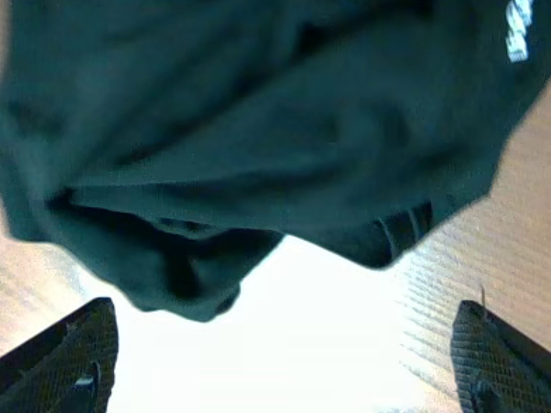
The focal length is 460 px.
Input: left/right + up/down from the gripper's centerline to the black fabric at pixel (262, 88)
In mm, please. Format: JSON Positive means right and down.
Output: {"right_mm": -9, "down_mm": -25}
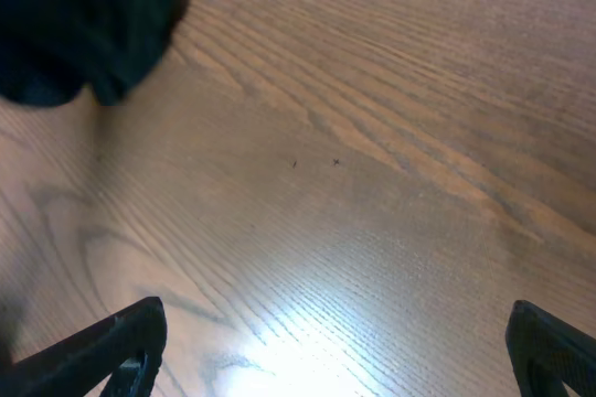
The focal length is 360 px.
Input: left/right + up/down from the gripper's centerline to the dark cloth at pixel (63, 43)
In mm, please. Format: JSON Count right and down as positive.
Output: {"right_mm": -285, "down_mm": -63}
